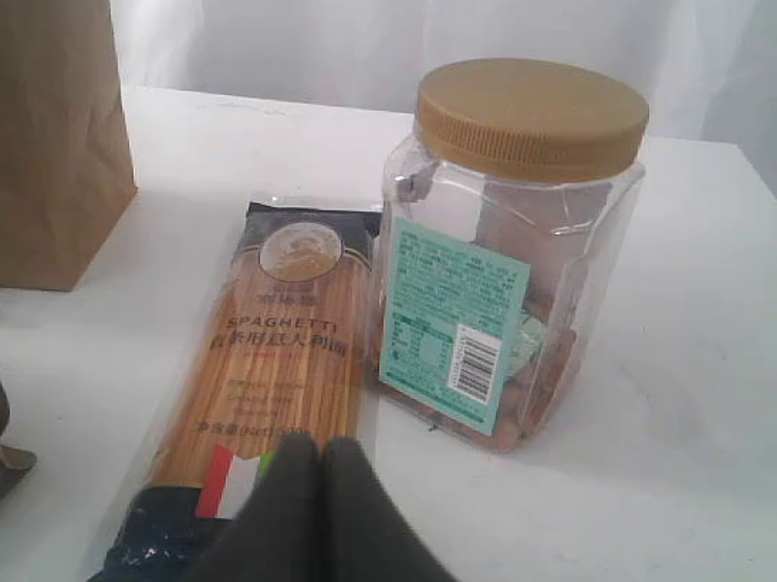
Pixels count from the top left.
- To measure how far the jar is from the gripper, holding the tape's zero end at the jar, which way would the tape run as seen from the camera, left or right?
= left
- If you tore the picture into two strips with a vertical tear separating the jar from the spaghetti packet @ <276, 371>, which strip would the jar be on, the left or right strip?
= right
